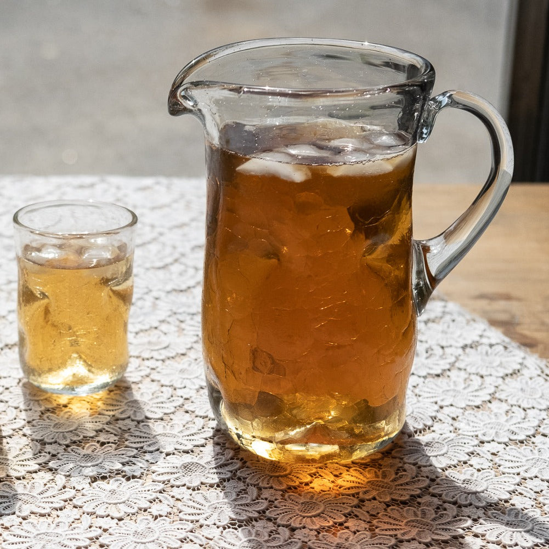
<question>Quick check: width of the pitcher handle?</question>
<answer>59mm</answer>
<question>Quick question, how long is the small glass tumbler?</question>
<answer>115mm</answer>
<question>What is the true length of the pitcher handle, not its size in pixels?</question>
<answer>123mm</answer>
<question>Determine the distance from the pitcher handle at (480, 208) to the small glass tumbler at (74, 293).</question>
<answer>242mm</answer>
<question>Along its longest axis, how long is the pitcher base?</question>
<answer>93mm</answer>
